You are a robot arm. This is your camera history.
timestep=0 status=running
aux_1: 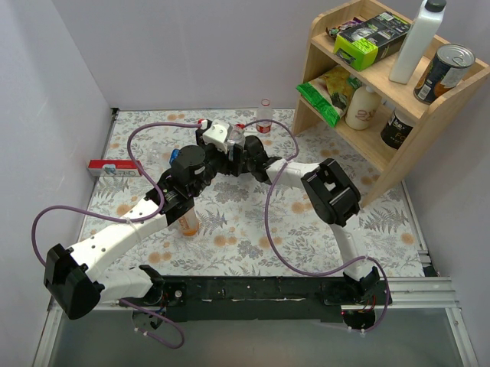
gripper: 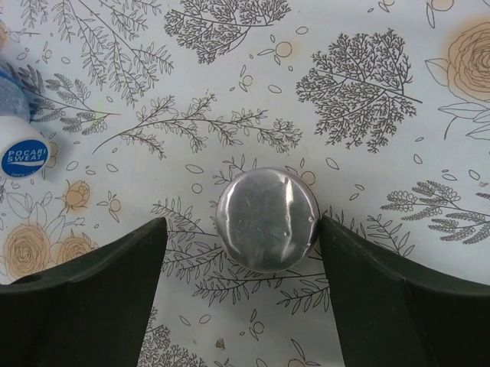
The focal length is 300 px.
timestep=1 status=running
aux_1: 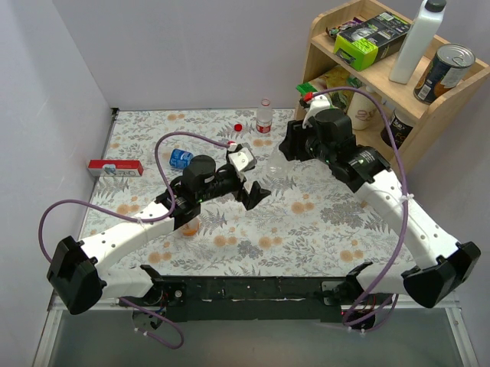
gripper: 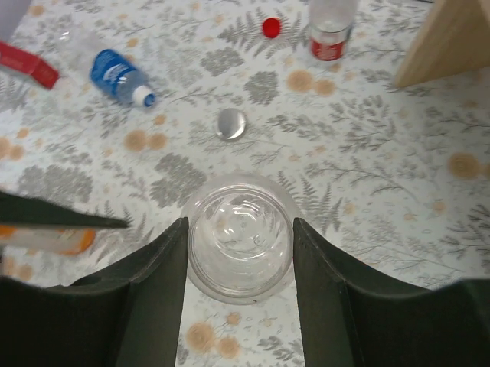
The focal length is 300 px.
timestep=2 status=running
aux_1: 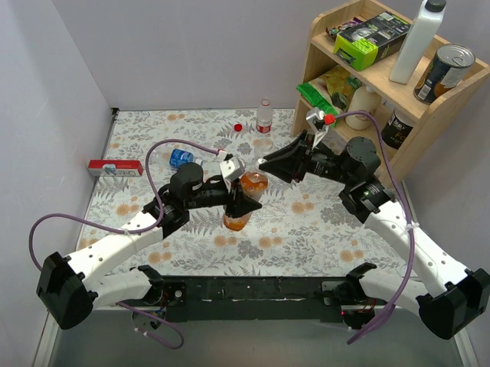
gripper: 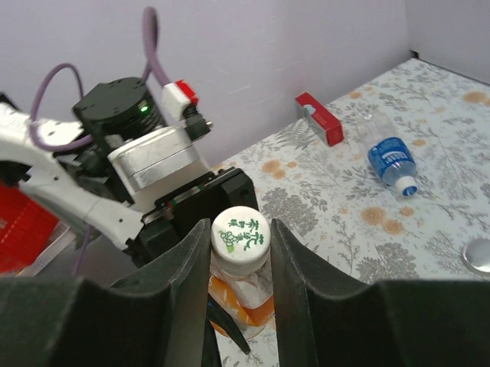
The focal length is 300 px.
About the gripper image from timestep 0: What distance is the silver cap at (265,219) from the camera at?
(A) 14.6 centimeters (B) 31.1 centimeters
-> A
